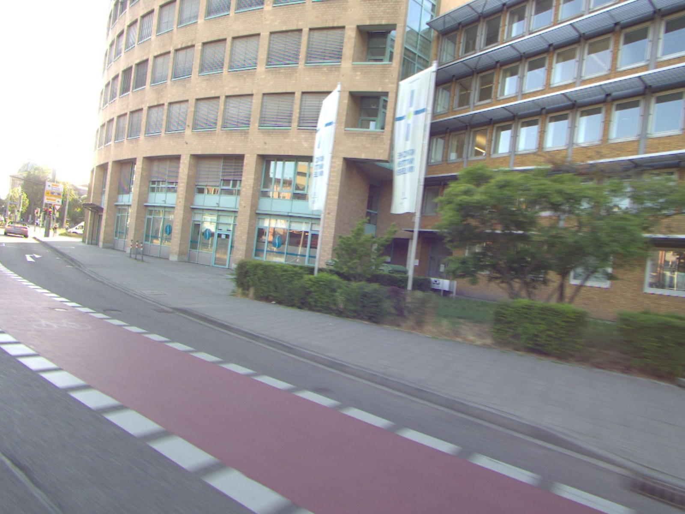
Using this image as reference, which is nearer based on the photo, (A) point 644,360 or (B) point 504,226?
(A) point 644,360

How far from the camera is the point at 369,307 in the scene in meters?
10.2

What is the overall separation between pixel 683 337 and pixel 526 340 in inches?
99.5

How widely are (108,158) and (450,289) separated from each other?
30297 millimetres

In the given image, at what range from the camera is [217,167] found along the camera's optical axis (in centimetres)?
2752

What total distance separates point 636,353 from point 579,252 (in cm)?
302

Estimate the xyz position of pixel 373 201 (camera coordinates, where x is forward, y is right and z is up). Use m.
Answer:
(30.89, 2.32, 3.87)

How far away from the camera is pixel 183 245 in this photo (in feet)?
92.1

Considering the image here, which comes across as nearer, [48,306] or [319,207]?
[48,306]

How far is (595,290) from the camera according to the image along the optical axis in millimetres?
18362

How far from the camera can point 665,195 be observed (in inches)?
394

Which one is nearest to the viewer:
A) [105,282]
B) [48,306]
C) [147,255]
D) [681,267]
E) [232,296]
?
[48,306]

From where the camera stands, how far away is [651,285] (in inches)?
676

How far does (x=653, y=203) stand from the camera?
9.55m

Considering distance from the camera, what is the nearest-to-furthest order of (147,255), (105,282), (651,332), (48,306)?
(651,332) < (48,306) < (105,282) < (147,255)

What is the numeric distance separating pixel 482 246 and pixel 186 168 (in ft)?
75.6

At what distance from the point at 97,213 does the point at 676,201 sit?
137 ft

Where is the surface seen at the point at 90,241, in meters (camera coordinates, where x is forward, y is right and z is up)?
(38.83, -22.54, 1.34)

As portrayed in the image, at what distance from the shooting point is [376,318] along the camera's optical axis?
400 inches

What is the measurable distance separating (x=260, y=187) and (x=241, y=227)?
101 inches

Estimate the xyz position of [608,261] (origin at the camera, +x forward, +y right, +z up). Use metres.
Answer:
(9.15, 5.90, -0.11)

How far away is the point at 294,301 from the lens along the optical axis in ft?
38.2

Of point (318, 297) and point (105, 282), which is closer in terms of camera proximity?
point (318, 297)
